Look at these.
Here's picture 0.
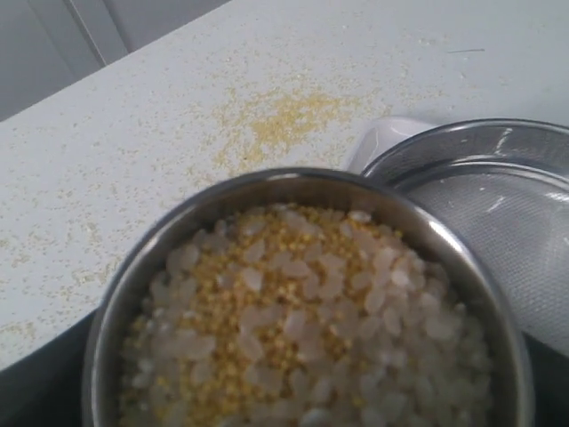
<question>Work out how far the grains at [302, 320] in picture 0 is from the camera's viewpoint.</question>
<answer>Around 78 mm.</answer>
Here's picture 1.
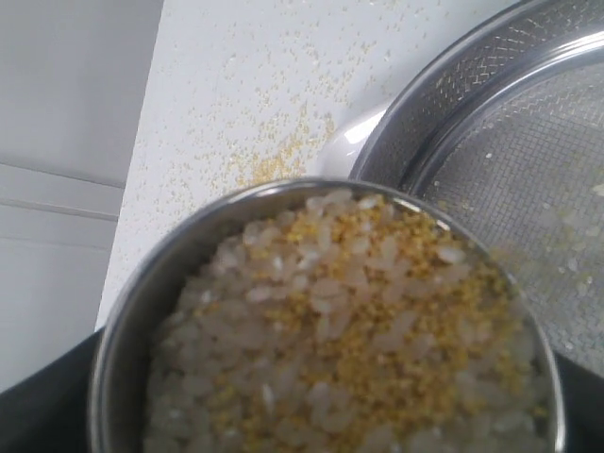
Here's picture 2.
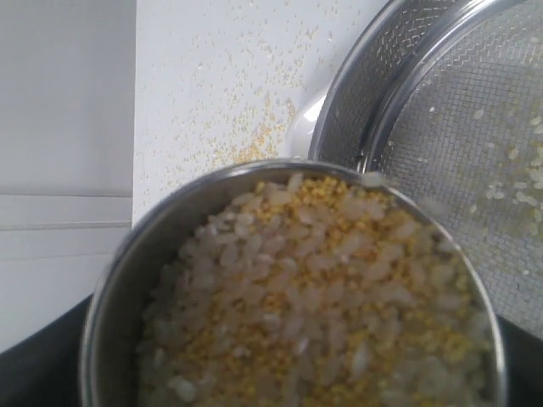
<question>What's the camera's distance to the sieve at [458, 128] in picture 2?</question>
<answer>Around 204 mm.</answer>
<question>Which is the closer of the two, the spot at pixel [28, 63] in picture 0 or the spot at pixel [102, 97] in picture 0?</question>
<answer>The spot at pixel [102, 97] in picture 0.</answer>
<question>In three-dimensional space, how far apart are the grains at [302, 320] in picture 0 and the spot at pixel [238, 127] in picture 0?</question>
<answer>Around 358 mm.</answer>
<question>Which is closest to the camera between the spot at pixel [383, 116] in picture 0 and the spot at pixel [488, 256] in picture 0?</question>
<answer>The spot at pixel [488, 256] in picture 0.</answer>
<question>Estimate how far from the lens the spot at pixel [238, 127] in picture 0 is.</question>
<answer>Around 422 mm.</answer>
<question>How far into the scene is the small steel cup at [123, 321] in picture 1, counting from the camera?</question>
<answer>Around 79 mm.</answer>
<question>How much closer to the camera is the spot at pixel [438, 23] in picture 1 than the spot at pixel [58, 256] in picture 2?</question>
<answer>597 mm.</answer>
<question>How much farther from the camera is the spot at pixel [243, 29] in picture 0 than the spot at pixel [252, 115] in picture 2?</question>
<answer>174 mm.</answer>
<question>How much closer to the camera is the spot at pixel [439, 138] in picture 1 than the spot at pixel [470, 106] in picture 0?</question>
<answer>169 mm.</answer>
